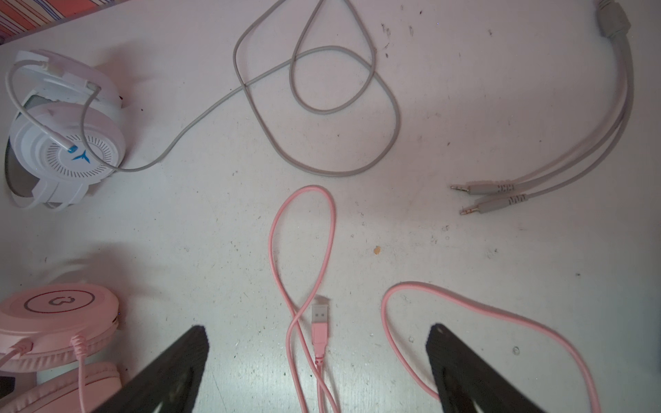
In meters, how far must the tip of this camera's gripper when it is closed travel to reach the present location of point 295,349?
0.160

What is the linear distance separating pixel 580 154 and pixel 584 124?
0.024m

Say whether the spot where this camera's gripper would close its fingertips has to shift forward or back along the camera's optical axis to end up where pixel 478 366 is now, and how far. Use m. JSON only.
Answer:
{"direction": "back", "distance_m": 0.024}

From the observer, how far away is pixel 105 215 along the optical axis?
0.330 meters

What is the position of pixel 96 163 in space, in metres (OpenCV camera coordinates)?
(-0.284, -0.050, 0.298)

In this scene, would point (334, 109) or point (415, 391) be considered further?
point (334, 109)

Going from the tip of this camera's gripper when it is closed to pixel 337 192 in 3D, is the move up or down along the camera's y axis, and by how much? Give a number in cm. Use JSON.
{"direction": "up", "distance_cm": 6.3}

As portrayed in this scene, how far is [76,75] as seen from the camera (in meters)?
0.281

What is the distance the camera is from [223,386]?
24.4cm

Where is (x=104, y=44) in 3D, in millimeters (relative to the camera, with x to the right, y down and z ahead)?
(-362, -258, 395)

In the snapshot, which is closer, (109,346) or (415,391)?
(415,391)

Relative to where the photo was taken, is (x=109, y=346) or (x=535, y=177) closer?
(x=535, y=177)

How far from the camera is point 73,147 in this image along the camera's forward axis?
249 millimetres

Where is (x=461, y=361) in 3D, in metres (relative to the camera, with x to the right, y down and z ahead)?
(0.047, 0.048, 0.076)

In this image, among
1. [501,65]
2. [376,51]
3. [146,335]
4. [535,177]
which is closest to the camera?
[535,177]

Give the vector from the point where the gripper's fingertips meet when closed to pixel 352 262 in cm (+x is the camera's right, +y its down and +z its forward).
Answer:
(3.6, 0.2, 13.3)

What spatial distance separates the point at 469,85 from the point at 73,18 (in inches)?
28.22

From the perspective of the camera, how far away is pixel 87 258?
1.073 ft

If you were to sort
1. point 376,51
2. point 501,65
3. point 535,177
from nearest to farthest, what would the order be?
point 535,177
point 501,65
point 376,51

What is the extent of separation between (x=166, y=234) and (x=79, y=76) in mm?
209

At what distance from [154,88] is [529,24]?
1.499 feet

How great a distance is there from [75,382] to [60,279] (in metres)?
0.164

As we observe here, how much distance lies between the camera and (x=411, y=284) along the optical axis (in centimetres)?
20.7

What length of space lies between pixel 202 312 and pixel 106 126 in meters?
0.250

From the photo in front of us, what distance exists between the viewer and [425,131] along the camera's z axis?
8.94 inches

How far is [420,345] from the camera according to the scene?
7.91 inches

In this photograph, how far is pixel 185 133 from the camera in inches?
12.33
